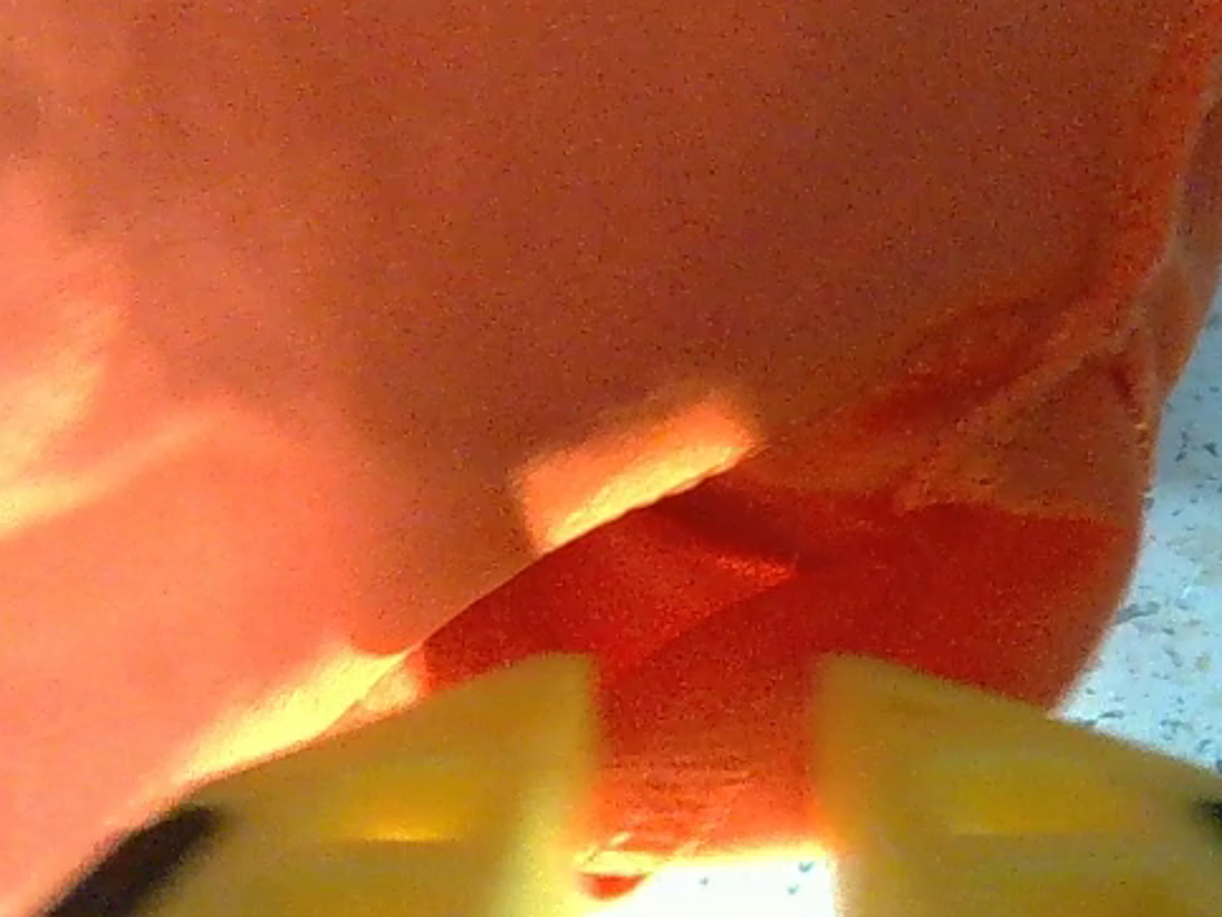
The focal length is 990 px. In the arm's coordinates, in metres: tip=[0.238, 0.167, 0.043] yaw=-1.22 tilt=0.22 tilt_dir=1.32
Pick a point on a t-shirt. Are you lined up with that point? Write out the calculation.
T-shirt: pixel (634, 99)
Where the gripper would land: (717, 648)
Gap right in the image ≈ -0.010 m
Gap up in the image ≈ 0.053 m
Image right, in the arm's axes = (cos(yaw), sin(yaw)) = (cos(-1.22), sin(-1.22)) = (0.344, -0.939)
Image up, in the arm's axes = (-sin(yaw), cos(yaw)) = (0.939, 0.344)
Move = gap right * image right + gap up * image up = -0.010 * (0.344, -0.939) + 0.053 * (0.939, 0.344) = (0.046, 0.028) m
Goal = tip + move = (0.238, 0.167) + (0.046, 0.028) = (0.284, 0.195) m
Distance to move = sqrt(0.046^2 + 0.028^2) = 0.054 m
Lined up (within 0.02 m)? 0.054 >= 0.02, so no
